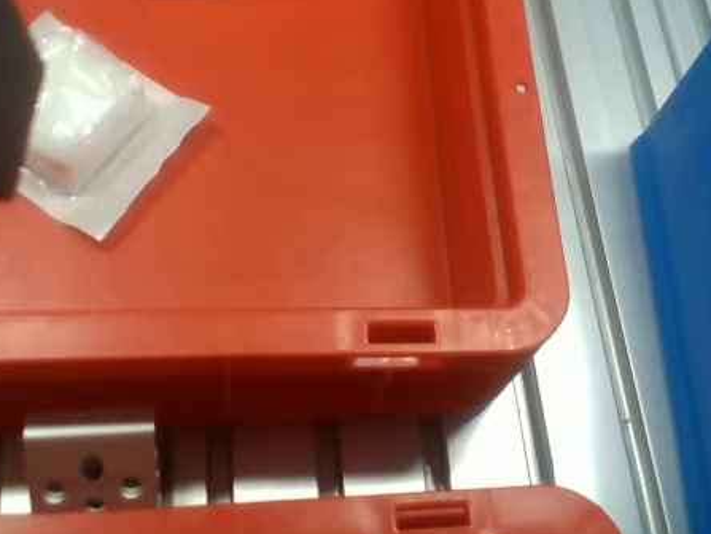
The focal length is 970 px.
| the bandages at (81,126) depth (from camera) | 37.2 cm |
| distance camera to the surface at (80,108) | 37.4 cm |
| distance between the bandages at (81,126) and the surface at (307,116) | 9.6 cm |
